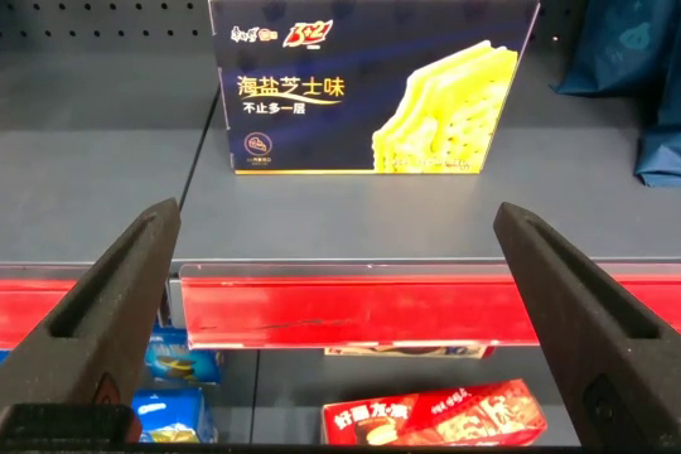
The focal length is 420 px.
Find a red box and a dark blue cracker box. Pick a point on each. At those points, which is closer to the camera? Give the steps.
Red box: pixel (487, 415), depth ≈ 47.7 cm
Dark blue cracker box: pixel (367, 81), depth ≈ 24.1 cm
Compare the depths: 24.1 < 47.7
Answer: dark blue cracker box
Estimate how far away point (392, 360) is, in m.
0.646
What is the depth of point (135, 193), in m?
0.264
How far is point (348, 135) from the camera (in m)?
0.266
